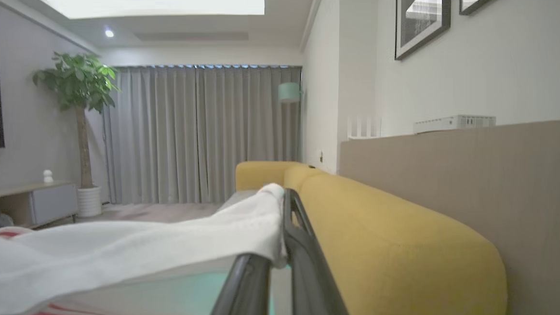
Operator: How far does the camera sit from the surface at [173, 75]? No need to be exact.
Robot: Somewhere near 364 centimetres.
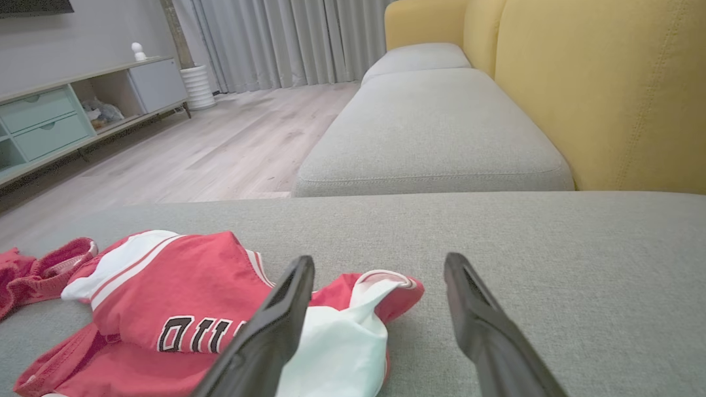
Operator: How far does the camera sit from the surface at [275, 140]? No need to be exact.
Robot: Somewhere near 211 centimetres.
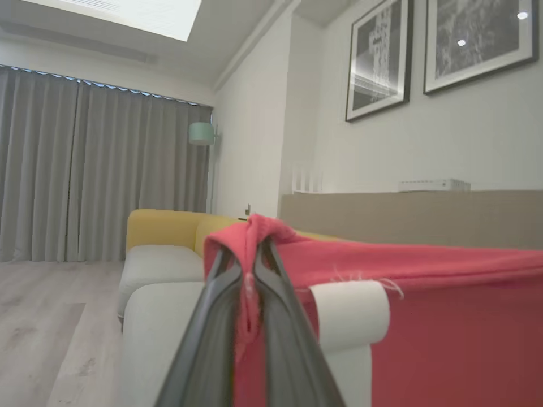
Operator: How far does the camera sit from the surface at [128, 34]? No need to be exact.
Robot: Somewhere near 267 centimetres.
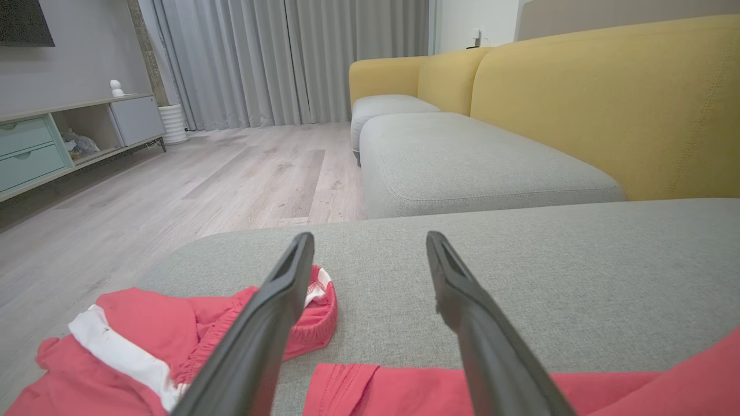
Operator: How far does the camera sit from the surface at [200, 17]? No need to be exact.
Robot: Somewhere near 296 centimetres.
